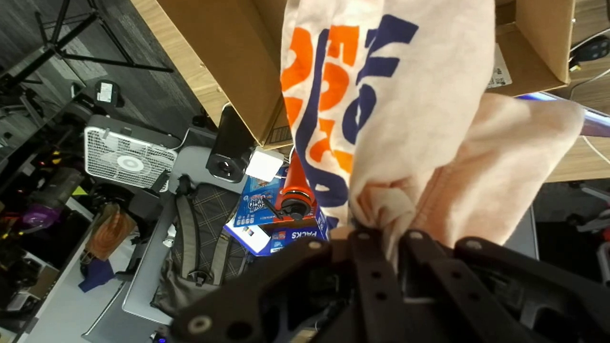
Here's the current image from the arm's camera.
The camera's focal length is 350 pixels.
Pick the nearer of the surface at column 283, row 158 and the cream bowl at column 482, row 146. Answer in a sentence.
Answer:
This image doesn't seem to have a cream bowl in it.
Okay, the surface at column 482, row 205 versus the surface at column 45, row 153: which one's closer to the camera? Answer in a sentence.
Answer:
It looks like the surface at column 482, row 205 is nearer.
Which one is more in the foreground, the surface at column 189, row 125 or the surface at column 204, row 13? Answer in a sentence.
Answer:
The surface at column 204, row 13 is in front.
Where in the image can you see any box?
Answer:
column 228, row 53
